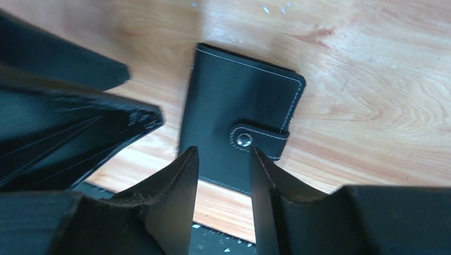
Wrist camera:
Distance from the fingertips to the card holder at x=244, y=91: 48 millimetres.
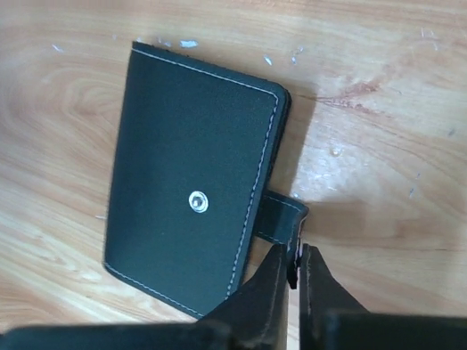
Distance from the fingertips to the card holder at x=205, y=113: 62 millimetres.
